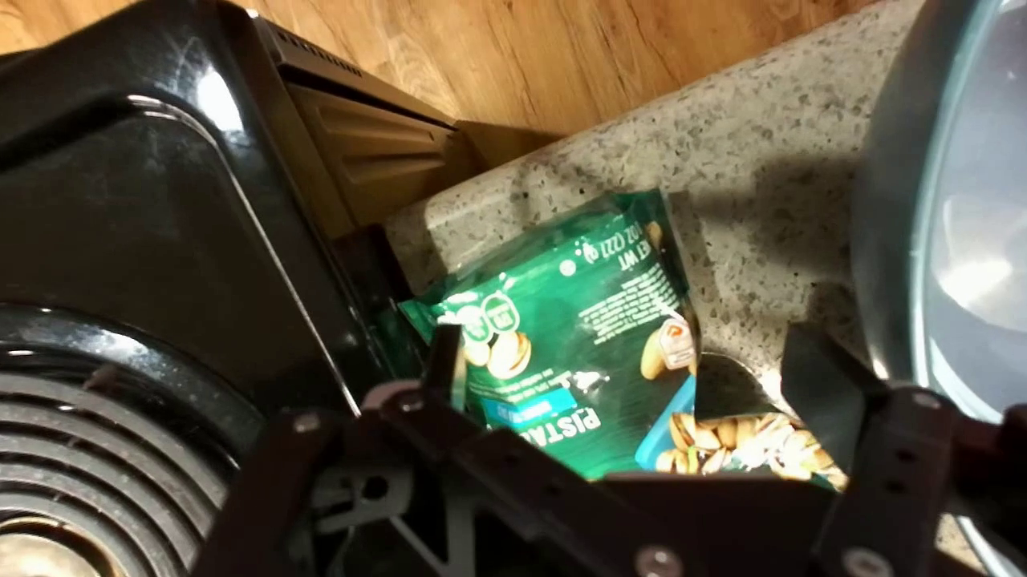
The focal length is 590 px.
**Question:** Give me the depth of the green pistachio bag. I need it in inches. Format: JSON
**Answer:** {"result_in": 8.4}

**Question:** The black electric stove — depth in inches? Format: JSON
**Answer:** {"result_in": 7.9}

